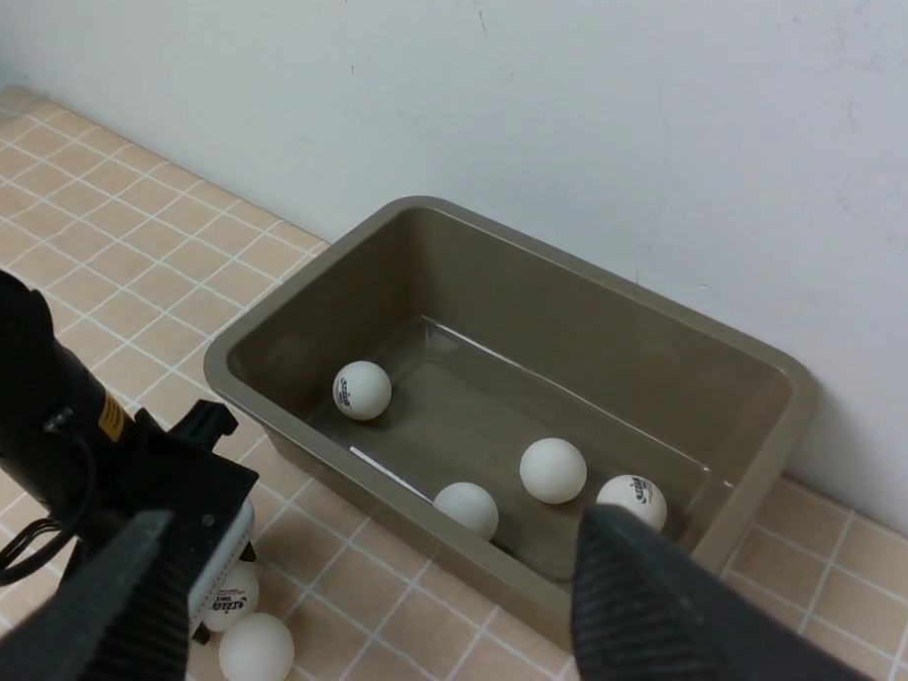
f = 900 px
Q: For a 2 centimeters opening, is the ball seen at (553, 466) narrow enough?
(a) No
(b) Yes
A: a
Q: Quick one: depth of the ball seen at (553, 466)?
(a) 54 centimeters
(b) 133 centimeters
(c) 85 centimeters
A: a
